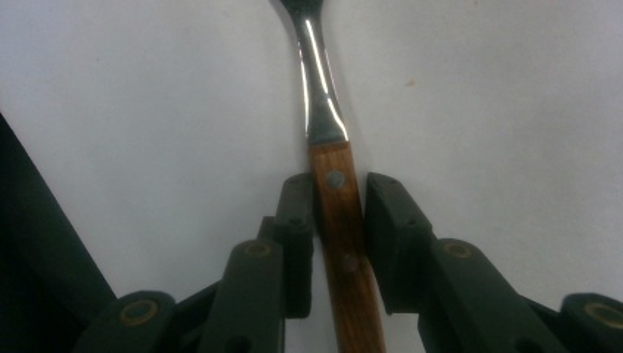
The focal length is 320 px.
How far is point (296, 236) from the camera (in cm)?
6.7
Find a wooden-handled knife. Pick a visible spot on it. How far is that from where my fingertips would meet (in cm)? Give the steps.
Where the fingertips would meet: at (336, 195), depth ≈ 11.2 cm
Wooden-handled knife: at (348, 269), depth ≈ 8.7 cm
Forward = object depth - fingertip depth = 8.7 - 11.2 = -2.5 cm
Right of the fingertips ≈ 0.1 cm
Down from the fingertips ≈ 1.9 cm
Distance = sqrt(forward^2 + right^2 + down^2) = sqrt((-2.5)^2 + 0.1^2 + 1.9^2) = 3.1 cm
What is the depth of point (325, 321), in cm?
11.8
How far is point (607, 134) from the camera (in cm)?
10.9
